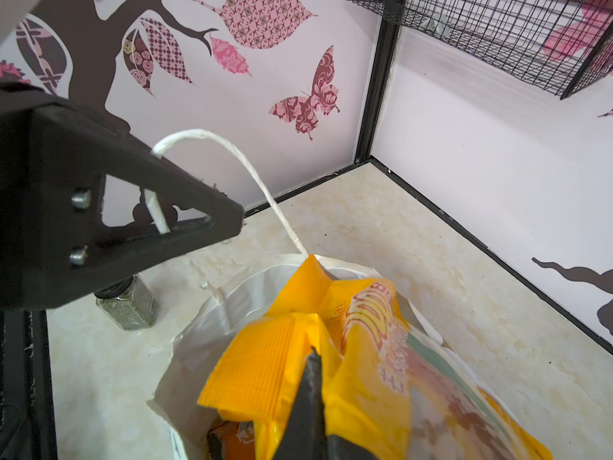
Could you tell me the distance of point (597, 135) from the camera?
0.372m

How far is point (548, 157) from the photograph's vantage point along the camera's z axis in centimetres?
43.0

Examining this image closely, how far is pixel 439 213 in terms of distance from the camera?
2.055 feet

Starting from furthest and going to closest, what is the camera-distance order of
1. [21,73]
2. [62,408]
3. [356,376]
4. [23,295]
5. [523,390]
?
[523,390] > [62,408] > [21,73] > [23,295] > [356,376]

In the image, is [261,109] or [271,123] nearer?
[261,109]

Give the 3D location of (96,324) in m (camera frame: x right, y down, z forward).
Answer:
(-0.313, 0.131, 0.431)

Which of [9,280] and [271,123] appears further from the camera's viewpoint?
[271,123]

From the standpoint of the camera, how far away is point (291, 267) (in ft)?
0.681

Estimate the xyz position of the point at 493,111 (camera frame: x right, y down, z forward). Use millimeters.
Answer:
(348, -207, 470)

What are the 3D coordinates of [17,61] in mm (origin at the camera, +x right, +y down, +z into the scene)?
(-326, -179, 313)

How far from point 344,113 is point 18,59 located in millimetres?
542

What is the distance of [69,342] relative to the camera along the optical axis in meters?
0.415

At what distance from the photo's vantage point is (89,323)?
0.432 metres

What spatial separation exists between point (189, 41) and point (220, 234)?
377mm

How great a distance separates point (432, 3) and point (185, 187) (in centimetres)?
57.4

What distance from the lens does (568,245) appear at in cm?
45.6

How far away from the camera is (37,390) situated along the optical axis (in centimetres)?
37.8

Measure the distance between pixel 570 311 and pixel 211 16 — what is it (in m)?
0.774

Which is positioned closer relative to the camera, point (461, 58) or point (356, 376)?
point (356, 376)

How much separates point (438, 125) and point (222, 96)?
447mm

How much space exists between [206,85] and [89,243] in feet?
1.325

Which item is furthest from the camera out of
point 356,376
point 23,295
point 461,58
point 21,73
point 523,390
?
point 461,58

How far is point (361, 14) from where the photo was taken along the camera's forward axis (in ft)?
1.646
